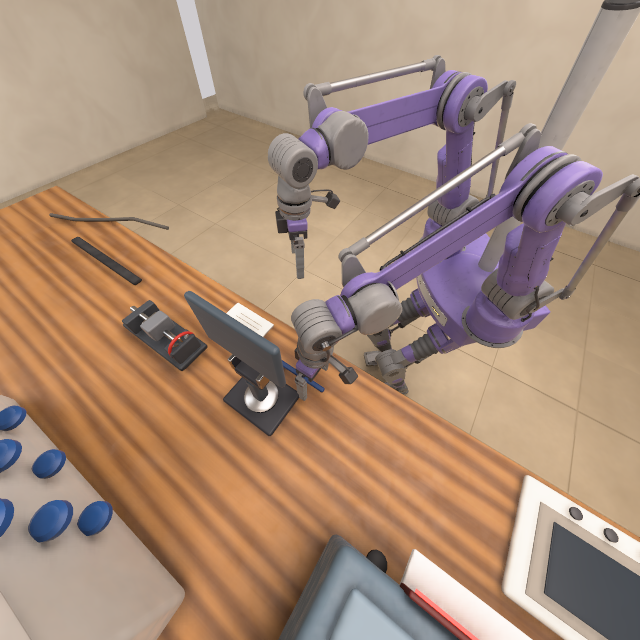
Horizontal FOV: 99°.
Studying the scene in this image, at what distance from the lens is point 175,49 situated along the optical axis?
9.266ft

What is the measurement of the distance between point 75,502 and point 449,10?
316.0cm

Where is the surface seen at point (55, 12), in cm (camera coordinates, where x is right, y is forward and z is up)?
(-202.0, 208.1, 234.8)

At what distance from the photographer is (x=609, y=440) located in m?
1.379

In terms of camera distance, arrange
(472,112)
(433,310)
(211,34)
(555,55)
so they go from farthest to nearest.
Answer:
(211,34) → (555,55) → (433,310) → (472,112)

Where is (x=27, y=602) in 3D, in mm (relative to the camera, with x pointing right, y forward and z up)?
(-284, 264, -274)

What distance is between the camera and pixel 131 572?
408 mm

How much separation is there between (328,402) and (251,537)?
0.298 meters

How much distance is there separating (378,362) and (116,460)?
89.7cm

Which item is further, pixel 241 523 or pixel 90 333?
pixel 90 333

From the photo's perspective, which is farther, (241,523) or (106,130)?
(106,130)

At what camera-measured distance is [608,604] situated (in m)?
0.461

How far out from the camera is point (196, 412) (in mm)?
642

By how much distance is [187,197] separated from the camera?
2447 mm

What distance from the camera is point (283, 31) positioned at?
257.6cm

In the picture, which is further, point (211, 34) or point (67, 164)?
point (211, 34)

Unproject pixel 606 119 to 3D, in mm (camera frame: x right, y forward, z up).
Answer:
(1944, 1849, 1360)

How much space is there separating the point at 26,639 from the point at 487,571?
0.644m

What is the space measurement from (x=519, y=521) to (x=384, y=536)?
10.44 inches

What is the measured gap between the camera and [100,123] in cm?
260.9

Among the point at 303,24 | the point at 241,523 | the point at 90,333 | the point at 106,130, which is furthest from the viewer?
the point at 106,130

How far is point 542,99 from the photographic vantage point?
1950 millimetres

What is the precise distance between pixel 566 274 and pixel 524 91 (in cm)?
136.5
